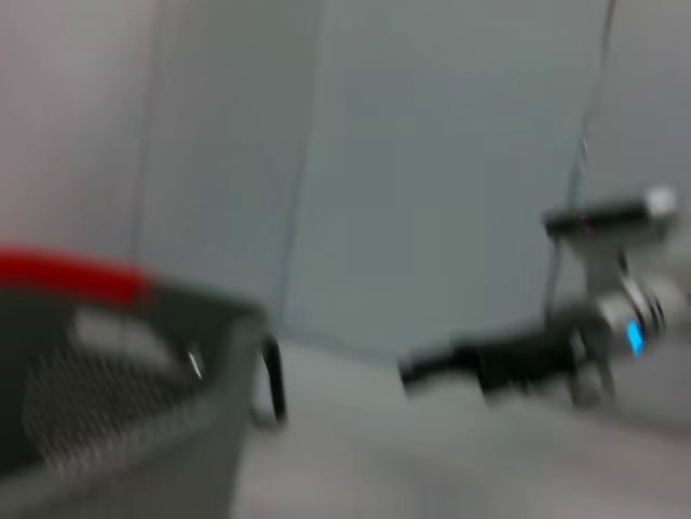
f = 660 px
Operator: Using depth, how far is the spot at (70, 370) from the spot at (308, 328)? Tell me briefly.
Robot: ~557 mm
Operator: How far is the spot at (70, 370) from where the picture was taken? Tell me briefly.
Robot: That's 469 mm.
Operator: I want the depth gap: how far behind the spot at (301, 421) is the spot at (308, 328)? Tell me briefly.
Robot: Just about 308 mm.
